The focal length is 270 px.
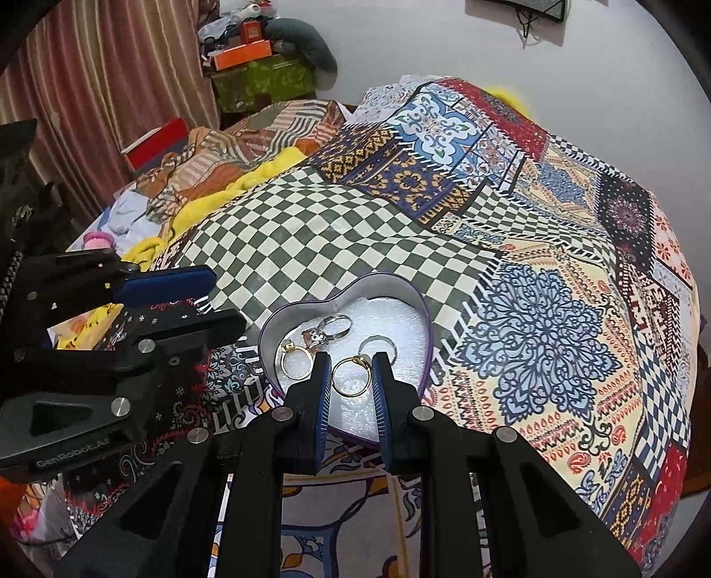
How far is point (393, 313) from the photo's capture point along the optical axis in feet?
0.529

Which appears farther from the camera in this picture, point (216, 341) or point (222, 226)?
point (222, 226)

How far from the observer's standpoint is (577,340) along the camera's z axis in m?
0.144

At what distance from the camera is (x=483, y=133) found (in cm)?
34.0

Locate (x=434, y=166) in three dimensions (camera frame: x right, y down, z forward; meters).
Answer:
(0.118, -0.170, 0.324)

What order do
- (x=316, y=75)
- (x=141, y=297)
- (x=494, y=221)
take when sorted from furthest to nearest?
1. (x=316, y=75)
2. (x=494, y=221)
3. (x=141, y=297)

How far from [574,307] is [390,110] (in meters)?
0.384

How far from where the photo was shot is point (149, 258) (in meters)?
0.444

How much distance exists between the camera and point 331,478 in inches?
4.98

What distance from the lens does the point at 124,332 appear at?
7.74 inches

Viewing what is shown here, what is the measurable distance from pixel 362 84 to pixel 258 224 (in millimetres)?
1412

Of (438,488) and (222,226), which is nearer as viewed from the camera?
(438,488)

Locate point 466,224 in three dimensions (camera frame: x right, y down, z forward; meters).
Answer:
(0.129, -0.074, 0.268)

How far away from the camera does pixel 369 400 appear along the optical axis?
0.136 metres

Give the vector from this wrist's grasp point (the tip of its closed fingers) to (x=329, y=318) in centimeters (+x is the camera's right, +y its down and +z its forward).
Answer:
(-1.2, -2.2, 3.9)

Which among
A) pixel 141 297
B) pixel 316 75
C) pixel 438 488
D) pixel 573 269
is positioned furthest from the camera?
pixel 316 75

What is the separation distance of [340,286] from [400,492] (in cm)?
14.2

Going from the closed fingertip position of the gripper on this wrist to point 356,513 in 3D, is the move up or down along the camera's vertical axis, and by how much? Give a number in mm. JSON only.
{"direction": "down", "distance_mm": 71}

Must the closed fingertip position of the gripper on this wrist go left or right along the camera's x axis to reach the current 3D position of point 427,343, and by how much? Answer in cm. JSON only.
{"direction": "right", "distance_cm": 4.3}

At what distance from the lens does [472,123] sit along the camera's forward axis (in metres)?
0.340

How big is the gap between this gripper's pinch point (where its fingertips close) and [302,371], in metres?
0.035

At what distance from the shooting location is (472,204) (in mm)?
300

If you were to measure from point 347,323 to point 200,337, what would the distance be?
0.284 feet

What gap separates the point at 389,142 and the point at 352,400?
1.028 feet

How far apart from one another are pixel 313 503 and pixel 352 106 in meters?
0.913

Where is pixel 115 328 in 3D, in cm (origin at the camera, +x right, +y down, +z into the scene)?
(-23.1, 3.5, 20.2)

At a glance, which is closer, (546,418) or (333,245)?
(546,418)
